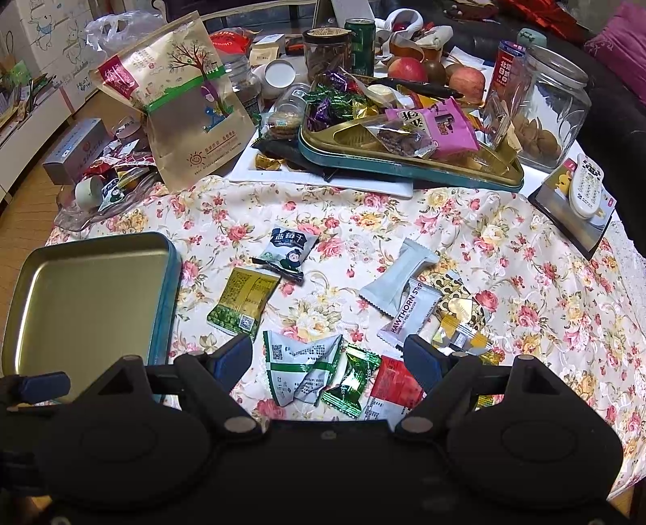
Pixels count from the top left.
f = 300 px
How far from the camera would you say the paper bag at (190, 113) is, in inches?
12.7 in
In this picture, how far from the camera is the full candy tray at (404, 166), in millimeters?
314 mm
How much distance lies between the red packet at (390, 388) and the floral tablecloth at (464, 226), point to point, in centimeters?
19.3 cm
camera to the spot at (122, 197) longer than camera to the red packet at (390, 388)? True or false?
true
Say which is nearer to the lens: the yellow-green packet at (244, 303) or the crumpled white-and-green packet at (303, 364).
the crumpled white-and-green packet
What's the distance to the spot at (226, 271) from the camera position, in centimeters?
30.3 cm
